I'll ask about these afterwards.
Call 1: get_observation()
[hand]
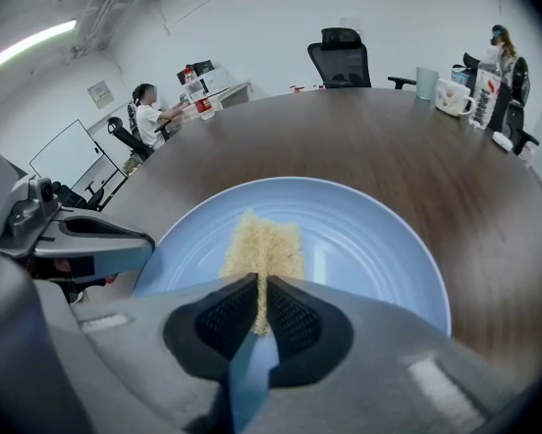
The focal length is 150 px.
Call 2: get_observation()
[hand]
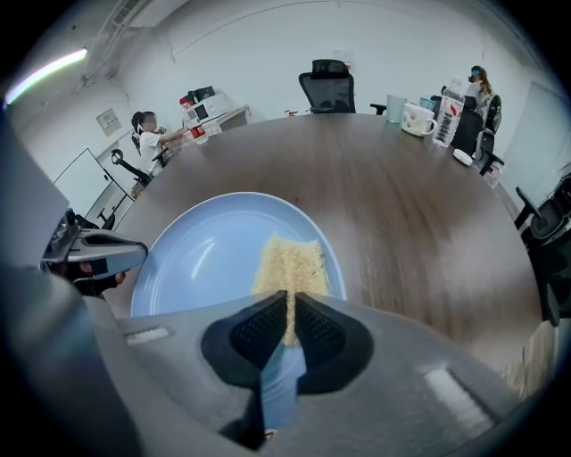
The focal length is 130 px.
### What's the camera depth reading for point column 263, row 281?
4.9 in.

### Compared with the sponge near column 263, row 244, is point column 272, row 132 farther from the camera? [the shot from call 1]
Yes.

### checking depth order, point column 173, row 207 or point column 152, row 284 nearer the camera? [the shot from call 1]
That would be point column 152, row 284.

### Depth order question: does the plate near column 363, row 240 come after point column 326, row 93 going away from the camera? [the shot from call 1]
No.

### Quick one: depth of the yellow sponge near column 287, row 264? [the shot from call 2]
Estimated at 5.0 in.

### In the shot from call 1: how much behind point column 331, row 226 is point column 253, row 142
About 6.1 in further away.

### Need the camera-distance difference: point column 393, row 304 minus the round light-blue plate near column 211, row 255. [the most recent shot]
Around -2.5 in, I think.

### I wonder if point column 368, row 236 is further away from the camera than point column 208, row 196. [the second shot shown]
No.

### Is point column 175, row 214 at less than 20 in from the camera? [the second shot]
Yes.

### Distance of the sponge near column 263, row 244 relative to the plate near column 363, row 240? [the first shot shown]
About 3.4 in, straight-line.

